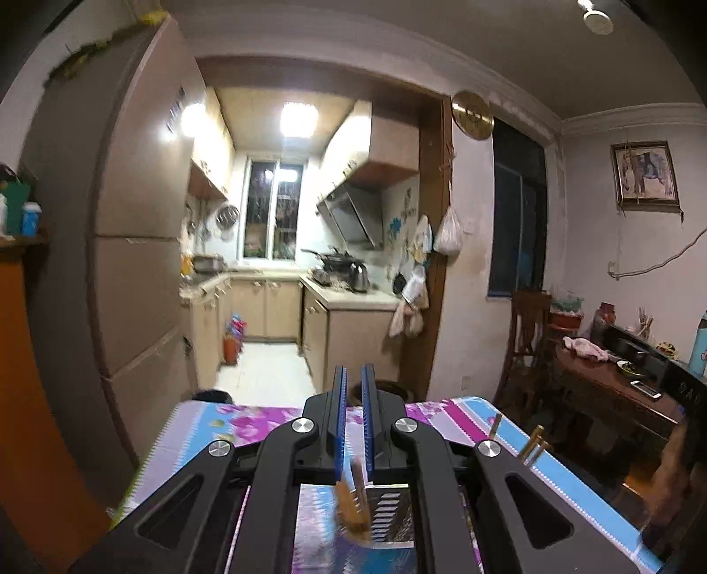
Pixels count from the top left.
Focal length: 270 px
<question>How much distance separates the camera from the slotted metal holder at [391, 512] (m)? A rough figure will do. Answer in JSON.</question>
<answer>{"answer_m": 0.2}</answer>
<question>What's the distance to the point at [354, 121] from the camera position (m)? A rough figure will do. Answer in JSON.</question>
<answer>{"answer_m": 1.8}</answer>
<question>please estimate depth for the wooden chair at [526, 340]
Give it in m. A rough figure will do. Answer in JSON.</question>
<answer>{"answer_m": 1.7}</answer>
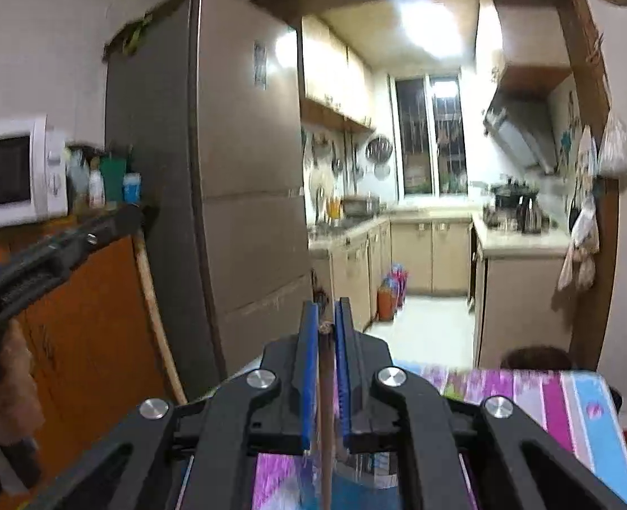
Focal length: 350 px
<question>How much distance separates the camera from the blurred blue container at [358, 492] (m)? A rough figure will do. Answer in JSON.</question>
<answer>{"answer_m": 0.3}</answer>
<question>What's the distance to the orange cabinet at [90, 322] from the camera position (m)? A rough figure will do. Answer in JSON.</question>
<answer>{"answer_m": 0.8}</answer>
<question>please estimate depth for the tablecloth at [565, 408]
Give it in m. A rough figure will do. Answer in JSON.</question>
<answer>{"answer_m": 0.4}</answer>
